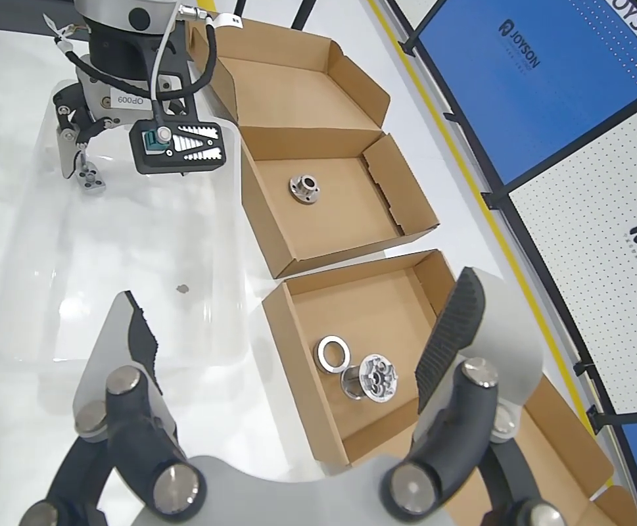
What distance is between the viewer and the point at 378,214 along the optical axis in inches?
24.37

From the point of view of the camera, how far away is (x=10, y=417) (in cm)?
25.8

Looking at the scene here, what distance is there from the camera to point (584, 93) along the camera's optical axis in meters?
1.325

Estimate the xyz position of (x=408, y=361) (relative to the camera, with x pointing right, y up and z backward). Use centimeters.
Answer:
(13.3, -15.0, -48.2)

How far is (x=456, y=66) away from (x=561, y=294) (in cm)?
131.7

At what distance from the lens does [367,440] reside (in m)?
0.370

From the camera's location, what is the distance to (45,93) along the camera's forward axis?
37.2 cm

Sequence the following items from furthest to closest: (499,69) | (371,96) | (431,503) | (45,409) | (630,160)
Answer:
(499,69)
(630,160)
(371,96)
(45,409)
(431,503)

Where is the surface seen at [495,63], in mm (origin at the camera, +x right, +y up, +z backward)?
(925, 1038, -1589)

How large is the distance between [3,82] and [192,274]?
1.115 feet

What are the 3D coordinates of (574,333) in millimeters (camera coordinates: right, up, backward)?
(1142, -318, -1407)

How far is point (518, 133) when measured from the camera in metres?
1.543

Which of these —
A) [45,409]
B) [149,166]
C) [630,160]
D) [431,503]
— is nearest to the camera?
[431,503]

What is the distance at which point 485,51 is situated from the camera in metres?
1.620

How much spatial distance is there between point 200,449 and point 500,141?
184.4cm

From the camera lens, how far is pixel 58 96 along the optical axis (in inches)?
10.35

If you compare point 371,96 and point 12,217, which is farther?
point 371,96

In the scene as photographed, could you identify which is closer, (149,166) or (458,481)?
(458,481)

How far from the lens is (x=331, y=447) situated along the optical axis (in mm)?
331

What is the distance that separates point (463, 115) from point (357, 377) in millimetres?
1801

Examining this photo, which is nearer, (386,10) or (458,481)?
(458,481)

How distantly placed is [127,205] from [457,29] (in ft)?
6.862

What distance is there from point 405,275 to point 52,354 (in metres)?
0.495
